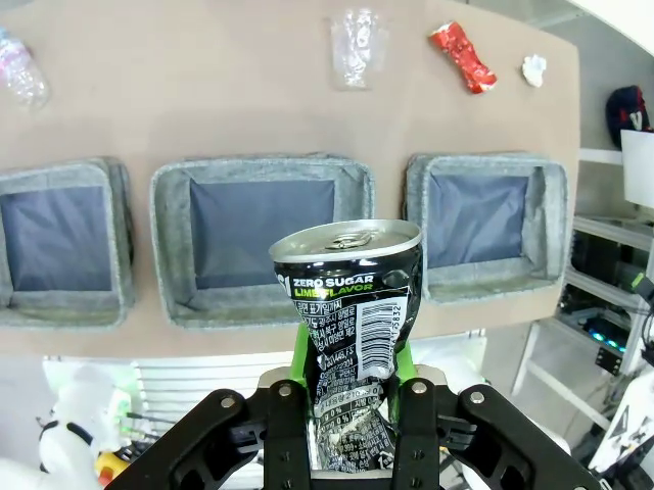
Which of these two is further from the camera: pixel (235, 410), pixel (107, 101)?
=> pixel (107, 101)
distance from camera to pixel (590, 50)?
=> roughly 144.5 centimeters
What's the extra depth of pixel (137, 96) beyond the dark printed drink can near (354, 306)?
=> roughly 34.0 centimeters
